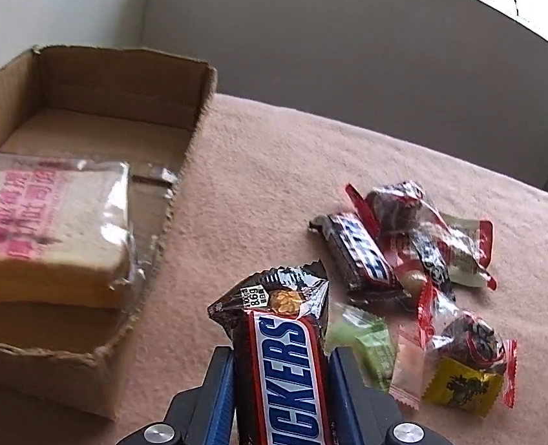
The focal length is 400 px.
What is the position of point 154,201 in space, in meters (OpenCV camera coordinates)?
(-0.078, -0.015, 0.254)

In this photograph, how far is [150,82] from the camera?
303 mm

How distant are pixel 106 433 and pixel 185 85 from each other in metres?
0.257

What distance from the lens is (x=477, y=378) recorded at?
19.1 centimetres

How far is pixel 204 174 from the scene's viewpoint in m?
0.296

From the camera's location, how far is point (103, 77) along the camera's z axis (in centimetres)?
29.8

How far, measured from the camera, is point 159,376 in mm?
173

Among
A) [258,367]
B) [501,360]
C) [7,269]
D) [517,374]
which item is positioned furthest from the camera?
[517,374]

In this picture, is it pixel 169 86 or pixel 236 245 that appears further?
pixel 169 86

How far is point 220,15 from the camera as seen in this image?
703 mm

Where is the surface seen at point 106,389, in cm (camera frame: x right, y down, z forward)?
(-6.2, 6.0, 12.7)

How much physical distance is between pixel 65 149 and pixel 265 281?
0.729 feet

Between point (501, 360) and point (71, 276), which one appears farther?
point (501, 360)

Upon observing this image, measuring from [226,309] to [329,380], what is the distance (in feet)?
0.133

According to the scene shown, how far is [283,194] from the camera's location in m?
0.296

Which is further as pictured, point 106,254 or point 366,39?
point 366,39

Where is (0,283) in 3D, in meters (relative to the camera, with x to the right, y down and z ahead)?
(-0.128, 0.026, 0.153)

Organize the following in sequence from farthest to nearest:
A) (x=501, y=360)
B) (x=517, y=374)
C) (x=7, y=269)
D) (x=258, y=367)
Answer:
1. (x=517, y=374)
2. (x=501, y=360)
3. (x=7, y=269)
4. (x=258, y=367)

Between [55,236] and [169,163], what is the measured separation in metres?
0.130

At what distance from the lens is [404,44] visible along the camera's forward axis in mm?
735

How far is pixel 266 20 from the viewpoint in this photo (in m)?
0.712

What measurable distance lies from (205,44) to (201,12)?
0.069m

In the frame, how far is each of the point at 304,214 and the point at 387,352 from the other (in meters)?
0.119
